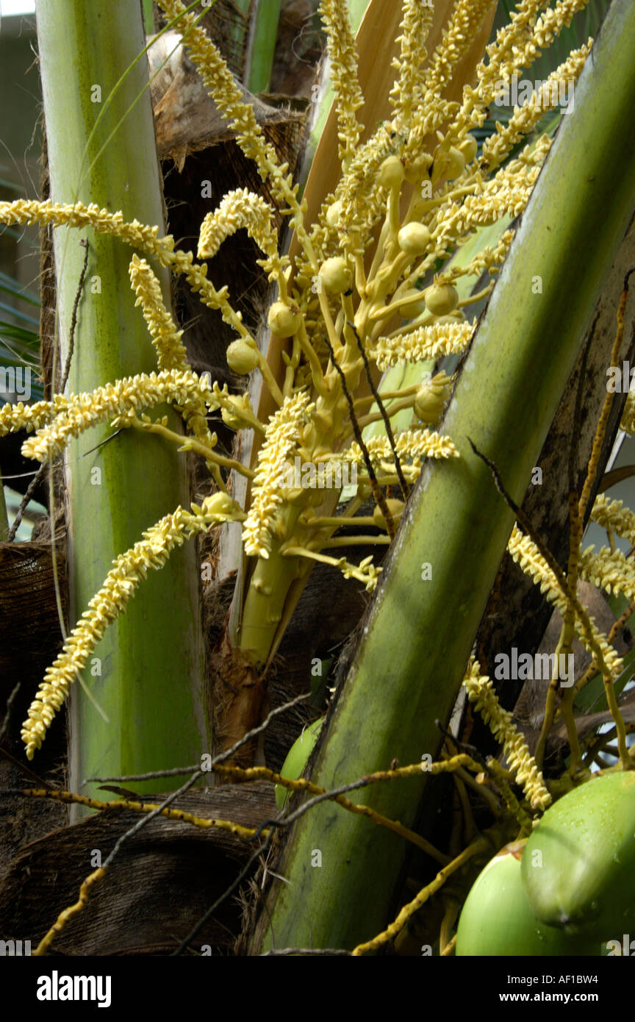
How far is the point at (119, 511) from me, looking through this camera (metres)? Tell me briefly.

Close to 1.8 metres.

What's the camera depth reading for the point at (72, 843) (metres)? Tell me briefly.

I'd estimate 1.5 metres.

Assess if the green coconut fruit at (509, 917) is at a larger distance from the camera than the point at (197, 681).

no

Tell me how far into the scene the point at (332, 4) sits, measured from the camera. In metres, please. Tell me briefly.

Roughly 1.6 metres.

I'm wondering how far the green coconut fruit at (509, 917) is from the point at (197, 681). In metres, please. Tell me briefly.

It's about 0.6 metres.

